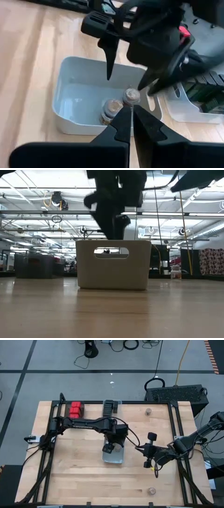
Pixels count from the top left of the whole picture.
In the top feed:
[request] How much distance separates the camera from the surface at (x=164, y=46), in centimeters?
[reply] It's 15.6 centimeters away.
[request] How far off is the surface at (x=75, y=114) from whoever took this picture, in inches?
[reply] It's about 12.6 inches away.
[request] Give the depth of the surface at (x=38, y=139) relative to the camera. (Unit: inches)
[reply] Depth: 10.6 inches.
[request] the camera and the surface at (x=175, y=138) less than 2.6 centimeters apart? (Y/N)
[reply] N.
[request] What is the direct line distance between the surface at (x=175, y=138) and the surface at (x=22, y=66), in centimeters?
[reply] Close to 38.5 centimeters.
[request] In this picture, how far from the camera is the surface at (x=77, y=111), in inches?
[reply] I'd say 12.8 inches.
